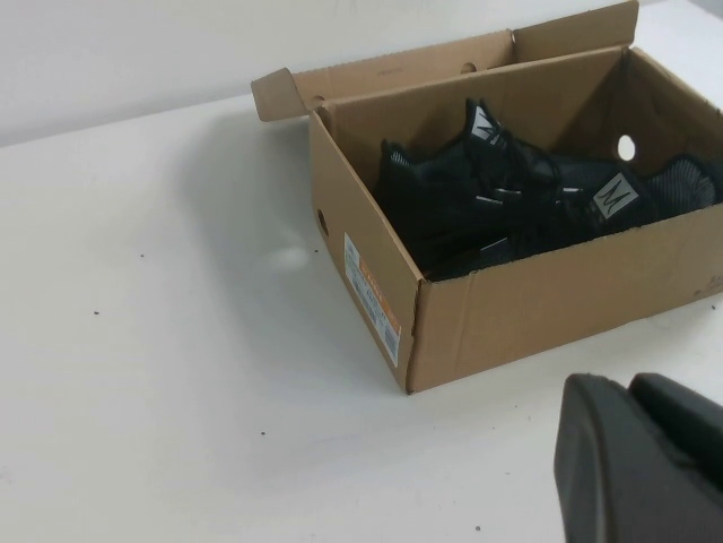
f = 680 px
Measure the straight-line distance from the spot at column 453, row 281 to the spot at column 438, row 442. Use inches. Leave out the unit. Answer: 5.3
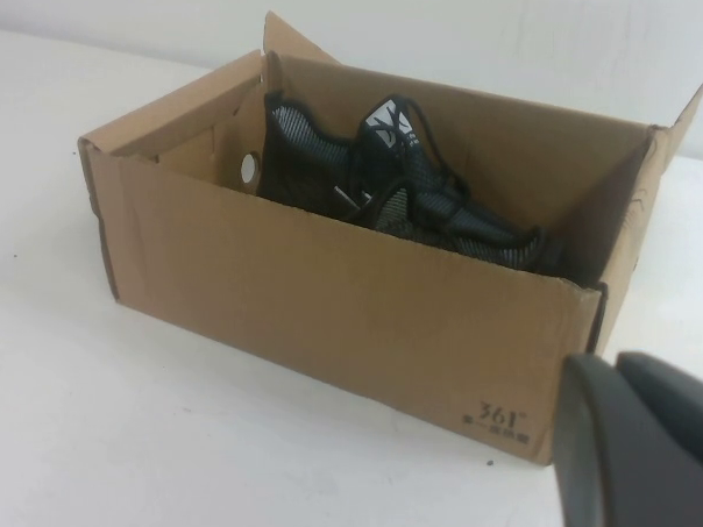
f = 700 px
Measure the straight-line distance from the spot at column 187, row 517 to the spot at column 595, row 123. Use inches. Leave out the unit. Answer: 14.5
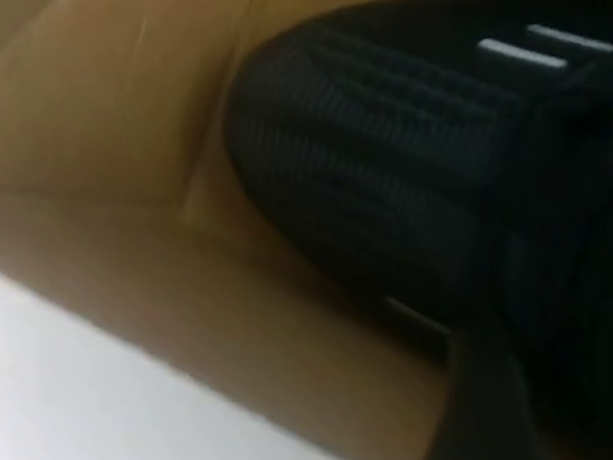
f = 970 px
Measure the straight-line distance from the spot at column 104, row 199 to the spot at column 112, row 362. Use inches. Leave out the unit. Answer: 3.4
